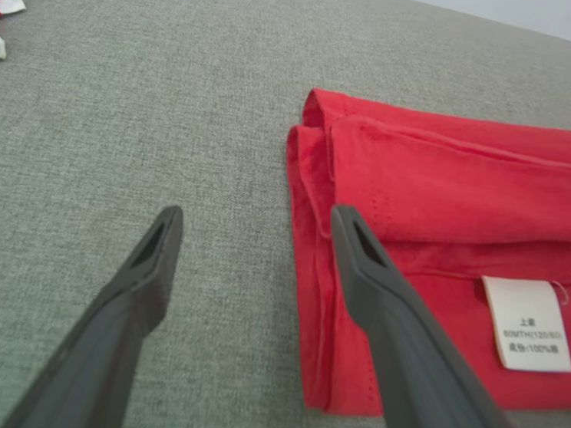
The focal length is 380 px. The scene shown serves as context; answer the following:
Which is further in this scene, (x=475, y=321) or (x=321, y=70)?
(x=321, y=70)

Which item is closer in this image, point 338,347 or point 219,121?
point 338,347

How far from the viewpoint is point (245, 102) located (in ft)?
0.576

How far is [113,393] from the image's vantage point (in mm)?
66

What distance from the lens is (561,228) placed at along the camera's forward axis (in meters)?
0.139

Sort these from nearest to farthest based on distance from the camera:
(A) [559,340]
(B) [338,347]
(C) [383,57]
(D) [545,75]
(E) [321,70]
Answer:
1. (B) [338,347]
2. (A) [559,340]
3. (E) [321,70]
4. (C) [383,57]
5. (D) [545,75]

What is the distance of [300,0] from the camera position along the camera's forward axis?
0.896ft

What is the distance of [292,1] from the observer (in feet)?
0.874

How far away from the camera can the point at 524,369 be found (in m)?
0.127

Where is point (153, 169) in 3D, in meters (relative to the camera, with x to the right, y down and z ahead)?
(-0.052, -0.017, 0.143)

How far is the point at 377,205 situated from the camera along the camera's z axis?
12.4 cm

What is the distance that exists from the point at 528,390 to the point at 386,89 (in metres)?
0.150

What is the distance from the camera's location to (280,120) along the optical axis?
6.86 inches

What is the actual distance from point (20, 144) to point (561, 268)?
0.211 meters

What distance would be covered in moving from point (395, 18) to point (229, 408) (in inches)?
11.55

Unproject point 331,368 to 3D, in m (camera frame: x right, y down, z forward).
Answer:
(0.012, 0.044, 0.113)

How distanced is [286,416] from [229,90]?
0.139 metres

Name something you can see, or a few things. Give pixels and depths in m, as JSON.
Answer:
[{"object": "white care label", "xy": [526, 326], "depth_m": 0.134}]
